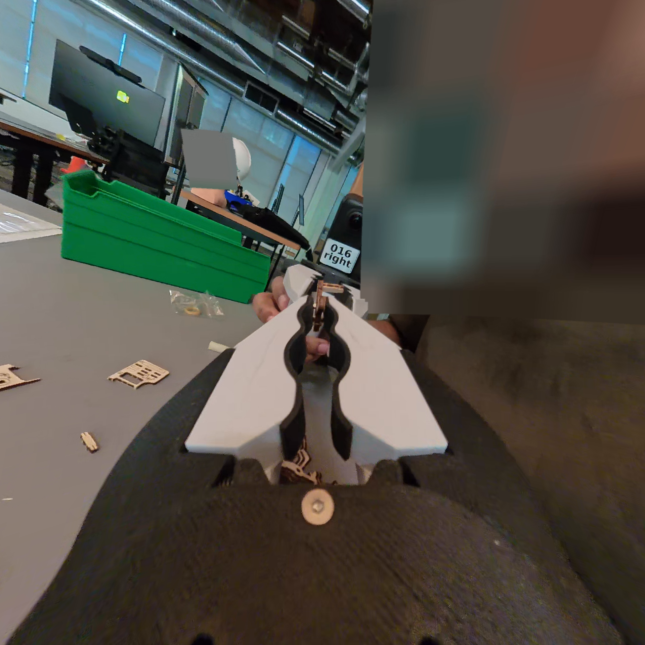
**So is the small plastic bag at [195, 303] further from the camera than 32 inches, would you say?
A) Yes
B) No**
B

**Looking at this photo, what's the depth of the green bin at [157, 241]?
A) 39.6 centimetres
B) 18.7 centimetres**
A

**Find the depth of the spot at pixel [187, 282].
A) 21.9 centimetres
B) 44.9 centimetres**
B

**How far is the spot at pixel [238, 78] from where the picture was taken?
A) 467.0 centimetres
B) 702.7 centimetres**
A

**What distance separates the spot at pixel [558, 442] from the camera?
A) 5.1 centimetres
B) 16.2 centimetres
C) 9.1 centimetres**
B

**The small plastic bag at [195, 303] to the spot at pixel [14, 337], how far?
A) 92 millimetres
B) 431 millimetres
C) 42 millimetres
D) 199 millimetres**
D

